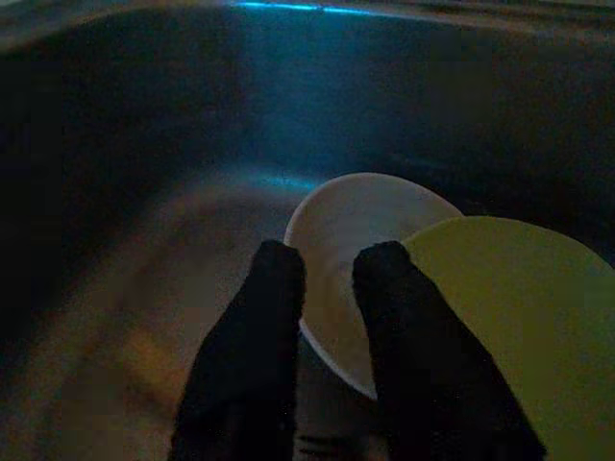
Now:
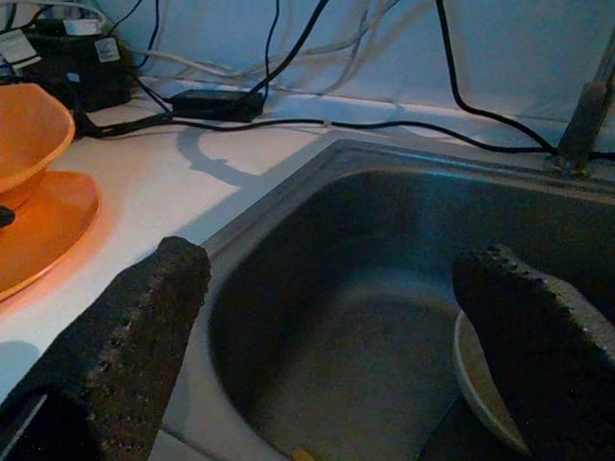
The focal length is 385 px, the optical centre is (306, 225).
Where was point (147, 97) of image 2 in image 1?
out of view
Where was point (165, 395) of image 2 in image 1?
on the gripper
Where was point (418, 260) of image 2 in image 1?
[270, 147]
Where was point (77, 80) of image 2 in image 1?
out of view
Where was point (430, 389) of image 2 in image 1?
hidden
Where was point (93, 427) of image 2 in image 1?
on the gripper
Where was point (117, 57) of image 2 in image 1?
out of view
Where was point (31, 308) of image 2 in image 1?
out of view
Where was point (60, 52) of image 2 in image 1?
out of view
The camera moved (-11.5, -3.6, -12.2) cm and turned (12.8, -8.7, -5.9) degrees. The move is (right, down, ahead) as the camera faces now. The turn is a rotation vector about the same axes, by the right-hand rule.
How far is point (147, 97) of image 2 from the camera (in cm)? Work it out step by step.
Same point in image 1: out of view, so can't triangulate
Depth by eye: about 67.1 cm
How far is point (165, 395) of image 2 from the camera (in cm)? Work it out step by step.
Same point in image 1: it moves with the camera, so can't triangulate
Depth by eye: about 7.5 cm
